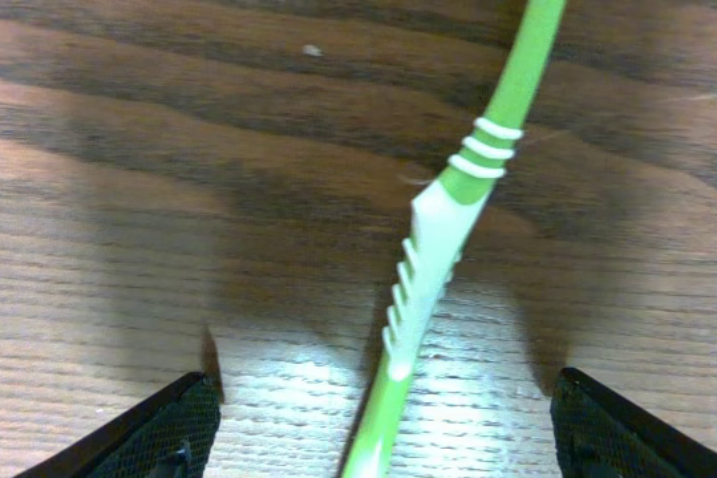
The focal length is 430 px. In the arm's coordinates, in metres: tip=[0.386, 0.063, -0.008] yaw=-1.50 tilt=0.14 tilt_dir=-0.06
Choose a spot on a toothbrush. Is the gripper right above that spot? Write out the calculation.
Toothbrush: at (448, 205)
Going straight down, the gripper lands at: (369, 392)
Offset right in the picture ≈ 0.013 m
Offset up in the picture ≈ 0.044 m
Picture right, in the arm's axes = (cos(yaw), sin(yaw)) = (cos(-1.50), sin(-1.50)) = (0.071, -0.997)
Picture up, in the arm's axes = (-sin(yaw), cos(yaw)) = (0.997, 0.071)
Move = offset right × picture right + offset up × picture up = 0.013 × (0.071, -0.997) + 0.044 × (0.997, 0.071) = (0.045, -0.010) m
Target = tip + move = (0.386, 0.063) + (0.045, -0.010) = (0.431, 0.053) m
Length of the move = √(0.045² + (-0.010)²) = 0.046 m
Lined up (within 0.02 m)? 0.046 ≥ 0.02, so no
